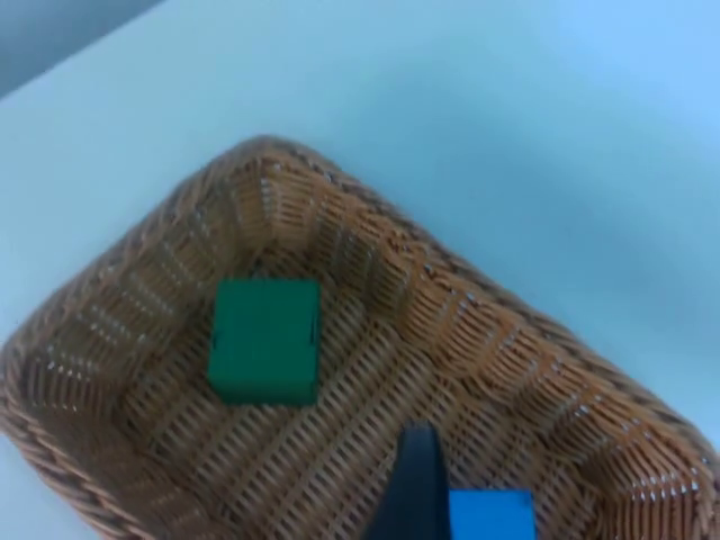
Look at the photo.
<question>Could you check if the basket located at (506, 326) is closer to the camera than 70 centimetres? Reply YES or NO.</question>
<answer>YES.</answer>
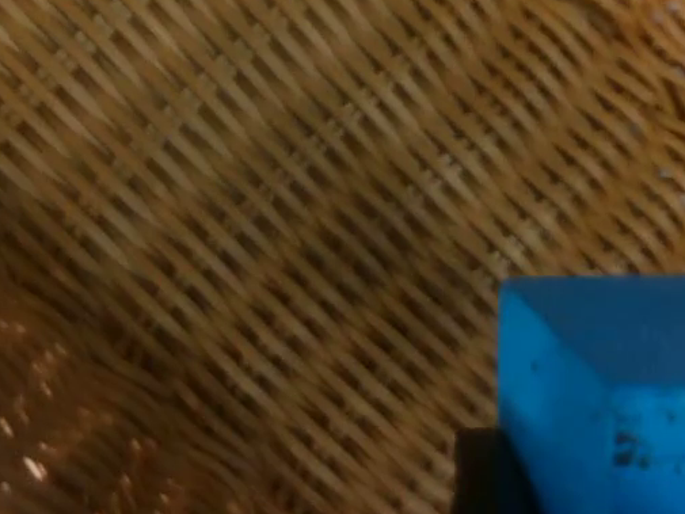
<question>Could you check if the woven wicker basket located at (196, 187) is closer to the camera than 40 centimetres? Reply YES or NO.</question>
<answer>YES.</answer>
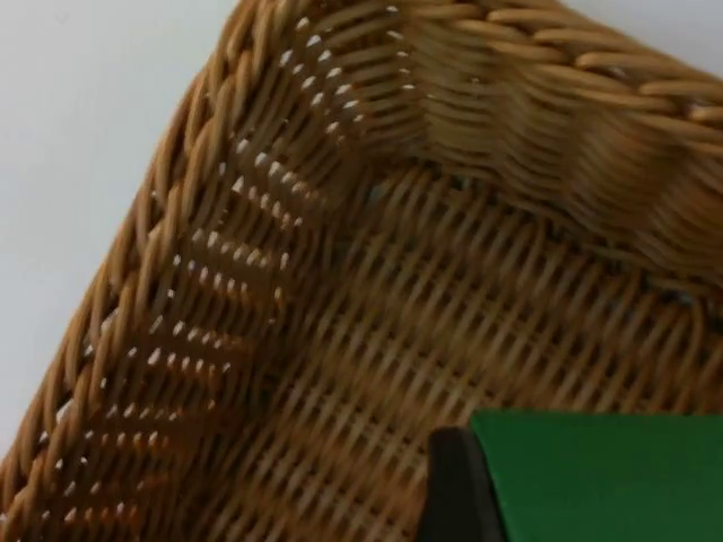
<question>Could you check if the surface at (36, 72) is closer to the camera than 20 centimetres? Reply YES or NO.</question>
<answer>NO.</answer>
